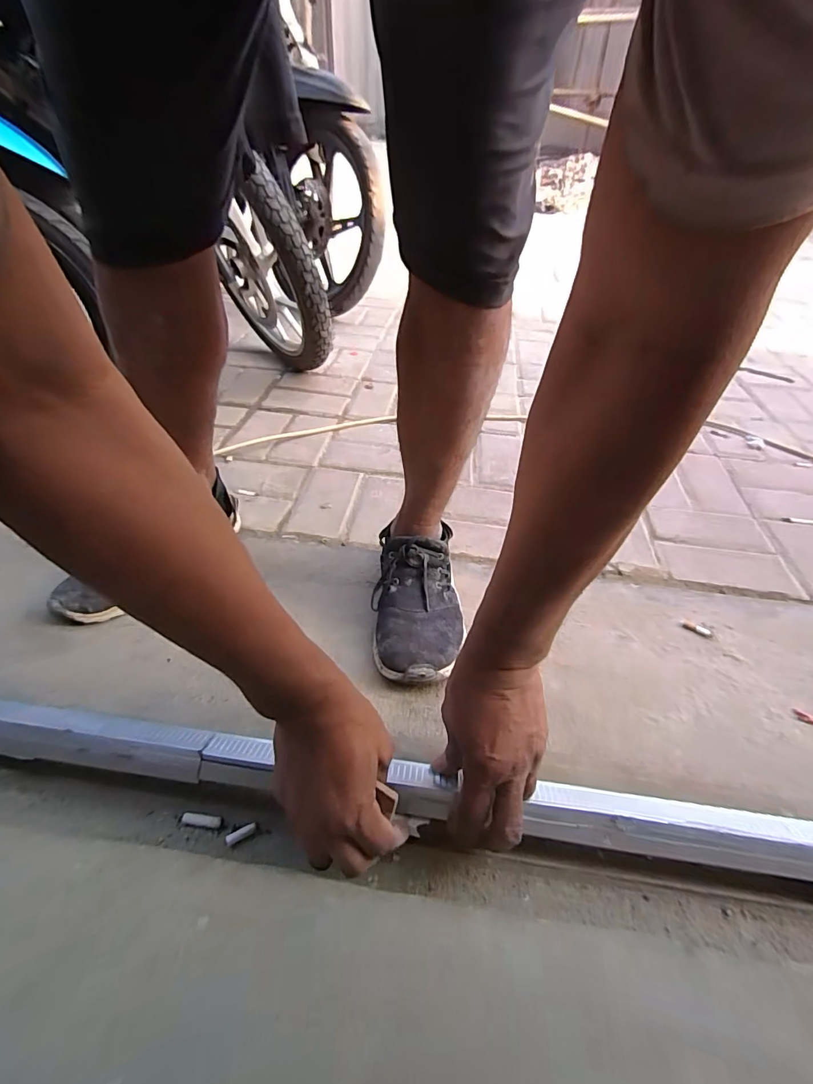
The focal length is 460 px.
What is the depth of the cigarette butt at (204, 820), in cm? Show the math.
Edge pixels: (180, 817), (223, 824)
True size ~ 3.8 cm
Size in the image = sqrt((223 - 180)**2 + (824 - 817)**2) = 44 px
Depth = focal length * true size / size in the image = 460 * 3.8 / 44 = 39.7 cm
